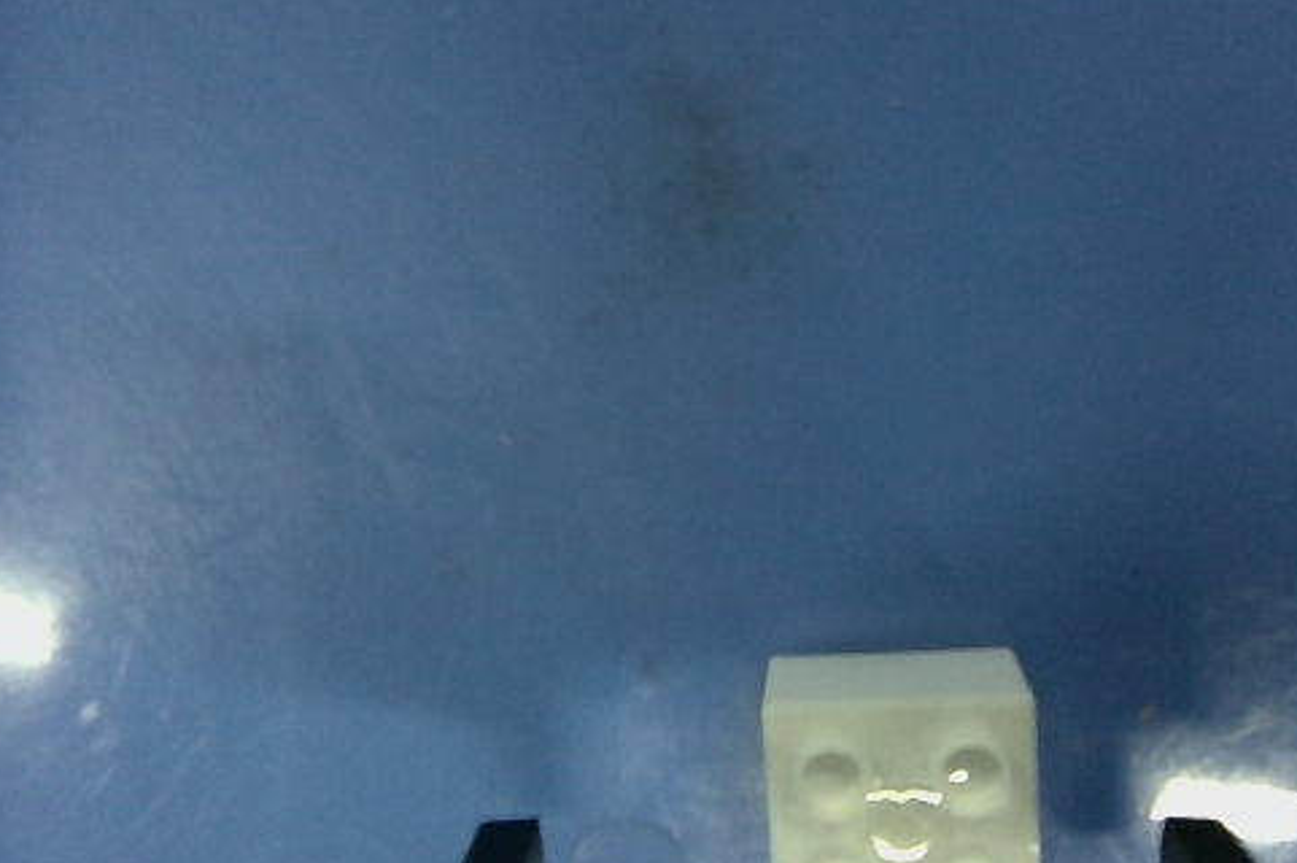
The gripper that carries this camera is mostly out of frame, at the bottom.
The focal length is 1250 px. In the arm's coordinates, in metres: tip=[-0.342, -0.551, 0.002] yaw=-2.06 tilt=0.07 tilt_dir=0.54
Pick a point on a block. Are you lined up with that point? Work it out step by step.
Block: pixel (904, 799)
Going straight down, the gripper lands at: (858, 855)
Error right in the picture: about 0.005 m
Error up in the picture: about 0.012 m
Picture right, in the arm's axes = (cos(yaw), sin(yaw)) = (cos(-2.06), sin(-2.06)) = (-0.470, -0.883)
Picture up, in the arm's axes = (-sin(yaw), cos(yaw)) = (0.883, -0.470)
Move = error right * picture right + error up * picture up = 0.005 * (-0.470, -0.883) + 0.012 * (0.883, -0.470) = (0.008, -0.010) m
New position = tip + move = (-0.342, -0.551) + (0.008, -0.010) = (-0.334, -0.561) m
Length of the move = sqrt(0.008^2 + (-0.010)^2) = 0.013 m
Lined up (within 0.02 m)? 0.013 < 0.02, so yes
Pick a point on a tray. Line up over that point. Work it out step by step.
Tray: pixel (702, 160)
Going straight down, the gripper lands at: (858, 855)
Error right in the picture: about -0.019 m
Error up in the picture: about 0.089 m
Picture right, in the arm's axes = (cos(yaw), sin(yaw)) = (cos(-2.06), sin(-2.06)) = (-0.470, -0.883)
Picture up, in the arm's axes = (-sin(yaw), cos(yaw)) = (0.883, -0.470)
Move = error right * picture right + error up * picture up = -0.019 * (-0.470, -0.883) + 0.089 * (0.883, -0.470) = (0.088, -0.025) m
New position = tip + move = (-0.342, -0.551) + (0.088, -0.025) = (-0.254, -0.576) m
Length of the move = sqrt(0.088^2 + (-0.025)^2) = 0.091 m
Lined up before the move (within 0.02 m)? 0.091 >= 0.02, so no
